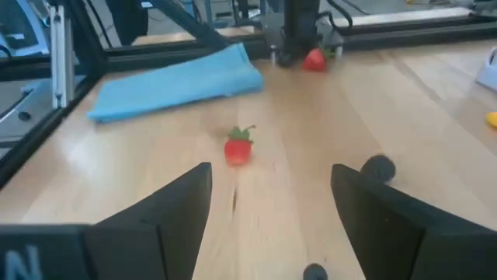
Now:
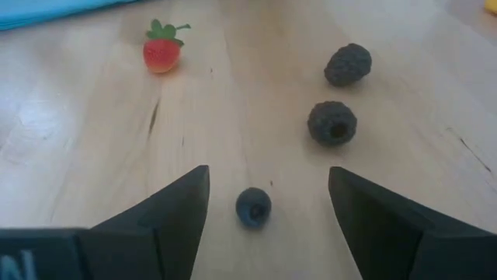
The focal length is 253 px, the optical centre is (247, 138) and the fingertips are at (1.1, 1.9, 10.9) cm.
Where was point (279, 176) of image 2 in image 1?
[331, 253]
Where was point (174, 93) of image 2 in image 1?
[248, 182]
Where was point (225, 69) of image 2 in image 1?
[285, 164]
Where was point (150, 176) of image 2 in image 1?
[236, 248]
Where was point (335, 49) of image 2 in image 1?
[367, 156]
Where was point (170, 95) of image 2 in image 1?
[245, 183]
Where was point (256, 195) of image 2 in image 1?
[317, 270]
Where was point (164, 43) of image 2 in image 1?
[240, 143]
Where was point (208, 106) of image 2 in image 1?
[274, 194]
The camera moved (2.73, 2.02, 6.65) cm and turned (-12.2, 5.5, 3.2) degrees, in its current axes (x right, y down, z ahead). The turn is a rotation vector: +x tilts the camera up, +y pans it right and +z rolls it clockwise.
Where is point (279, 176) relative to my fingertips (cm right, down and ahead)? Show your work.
Same point in image 1: (331, 253)
Lens distortion: small
Corrected for the turn = (331, 253) rotated by (12.2, -5.5, -3.2) degrees = (304, 187)
Parallax in x = 304 - 279 = 25 px
Pixels from centre = 304 - 247 = 57 px
Depth = (focal length * move right - pixels from centre * move ahead) / parallax = (253 * 2.73 - 57 * 6.65) / 25 = (690.69 - 379.05) / 25 = 311.64 / 25 = 12.5 cm
Right of the camera = (x - centre x) * depth / focal length = (279 - 247) * 12.5 / 253 = 1.6 cm
Down from the camera = (y - centre y) * depth / focal length = (176 - 138) * 12.5 / 253 = 1.9 cm
Offset = (right, down, depth) - fingertips = (1.6, 1.9, 12.5) - (1.1, 1.9, 10.9) = (0.5, 0.0, 1.6) cm
Would the fingertips close on that exact spot? maybe
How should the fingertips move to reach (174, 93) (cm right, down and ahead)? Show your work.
Same point in image 1: (248, 182)
Lens distortion: small
Corrected for the turn = (248, 182) rotated by (12.2, -5.5, -3.2) degrees = (225, 128)
Parallax in x = 225 - 174 = 51 px
Pixels from centre = 225 - 247 = -22 px
Depth = (focal length * move right - pixels from centre * move ahead) / parallax = (253 * 2.73 - (-22) * 6.65) / 51 = (690.69 - (-146.3)) / 51 = 836.99 / 51 = 16.4 cm
Right of the camera = (x - centre x) * depth / focal length = (174 - 247) * 16.4 / 253 = -4.7 cm
Down from the camera = (y - centre y) * depth / focal length = (93 - 138) * 16.4 / 253 = -2.9 cm
Offset = (right, down, depth) - fingertips = (-4.7, -2.9, 16.4) - (1.1, 1.9, 10.9) = (-5.8, -4.8, 5.5) cm
Would the fingertips close on that exact spot? no
